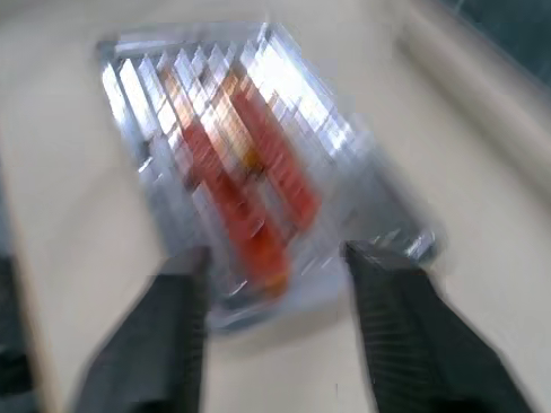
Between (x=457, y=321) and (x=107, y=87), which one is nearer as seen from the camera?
(x=457, y=321)

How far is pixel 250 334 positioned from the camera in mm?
195

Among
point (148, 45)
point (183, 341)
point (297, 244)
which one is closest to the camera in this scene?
point (183, 341)

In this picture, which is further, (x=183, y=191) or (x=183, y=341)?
(x=183, y=191)

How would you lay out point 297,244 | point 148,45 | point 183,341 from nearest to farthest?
point 183,341 < point 297,244 < point 148,45

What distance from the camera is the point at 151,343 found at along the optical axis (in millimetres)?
63

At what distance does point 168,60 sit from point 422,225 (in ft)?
0.678

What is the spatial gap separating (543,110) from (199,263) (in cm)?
28.4

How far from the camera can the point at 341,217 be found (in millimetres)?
250

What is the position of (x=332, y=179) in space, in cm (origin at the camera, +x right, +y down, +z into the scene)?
(3.4, -1.5, 26.6)

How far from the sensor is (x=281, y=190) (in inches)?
9.52

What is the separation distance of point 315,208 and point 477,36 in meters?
0.182

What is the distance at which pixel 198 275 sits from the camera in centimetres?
7.9

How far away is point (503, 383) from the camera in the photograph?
0.198 feet

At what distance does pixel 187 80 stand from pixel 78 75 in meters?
0.077

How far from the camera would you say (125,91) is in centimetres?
29.5

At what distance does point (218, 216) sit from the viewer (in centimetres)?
23.5

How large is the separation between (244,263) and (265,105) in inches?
4.85

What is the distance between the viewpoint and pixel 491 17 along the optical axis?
0.311 meters

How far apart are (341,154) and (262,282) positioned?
113mm

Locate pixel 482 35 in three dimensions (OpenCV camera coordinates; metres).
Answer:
(0.144, -0.119, 0.317)

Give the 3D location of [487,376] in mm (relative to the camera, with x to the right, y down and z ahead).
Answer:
(29, 23, 61)
